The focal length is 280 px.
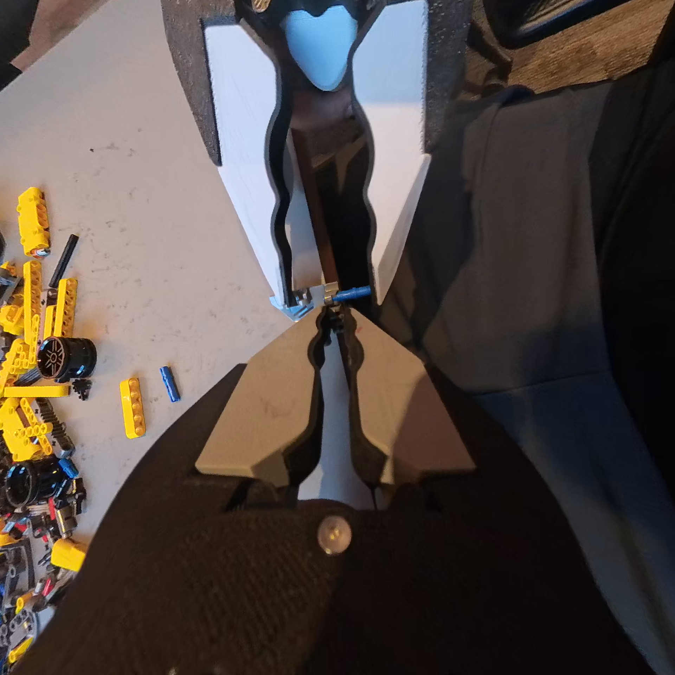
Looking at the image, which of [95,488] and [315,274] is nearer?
[315,274]

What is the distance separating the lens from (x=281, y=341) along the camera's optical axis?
0.106 meters

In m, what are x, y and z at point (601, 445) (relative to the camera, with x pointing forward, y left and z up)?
(0.170, -0.159, -0.065)

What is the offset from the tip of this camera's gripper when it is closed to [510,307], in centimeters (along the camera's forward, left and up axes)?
(4.6, -12.1, 0.6)

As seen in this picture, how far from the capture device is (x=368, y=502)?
0.142 meters

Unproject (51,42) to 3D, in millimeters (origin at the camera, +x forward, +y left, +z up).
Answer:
(304, 307, 316)

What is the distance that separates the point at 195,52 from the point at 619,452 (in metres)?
0.280

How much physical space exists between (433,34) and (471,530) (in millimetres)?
135

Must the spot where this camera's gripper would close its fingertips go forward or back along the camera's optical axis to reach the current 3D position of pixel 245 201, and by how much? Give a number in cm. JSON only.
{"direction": "back", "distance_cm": 3.4}

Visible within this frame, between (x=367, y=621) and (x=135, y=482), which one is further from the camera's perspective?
(x=135, y=482)

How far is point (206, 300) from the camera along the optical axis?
0.607 ft

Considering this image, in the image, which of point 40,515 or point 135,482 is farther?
point 40,515

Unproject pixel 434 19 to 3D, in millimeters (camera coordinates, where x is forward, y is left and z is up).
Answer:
(87, -30, 98)

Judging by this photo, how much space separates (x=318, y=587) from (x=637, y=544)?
0.738 feet

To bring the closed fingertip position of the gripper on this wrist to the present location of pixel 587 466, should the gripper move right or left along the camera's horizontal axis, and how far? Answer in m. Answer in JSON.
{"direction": "right", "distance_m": 0.153}

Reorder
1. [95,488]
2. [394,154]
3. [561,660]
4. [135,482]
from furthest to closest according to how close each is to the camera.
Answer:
[95,488]
[394,154]
[135,482]
[561,660]

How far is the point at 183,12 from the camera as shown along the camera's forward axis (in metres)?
0.094

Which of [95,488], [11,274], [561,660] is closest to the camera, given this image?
[561,660]

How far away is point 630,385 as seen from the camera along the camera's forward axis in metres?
0.161

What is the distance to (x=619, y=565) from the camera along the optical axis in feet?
0.538

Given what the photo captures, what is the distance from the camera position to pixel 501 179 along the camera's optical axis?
0.674 feet

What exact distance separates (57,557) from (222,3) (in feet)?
1.051

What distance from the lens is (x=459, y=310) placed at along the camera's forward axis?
21.3 cm

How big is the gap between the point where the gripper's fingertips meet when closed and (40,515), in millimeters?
267

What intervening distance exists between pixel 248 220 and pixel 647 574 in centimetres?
28.4

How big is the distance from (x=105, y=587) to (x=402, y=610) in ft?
0.158

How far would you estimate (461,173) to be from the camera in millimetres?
216
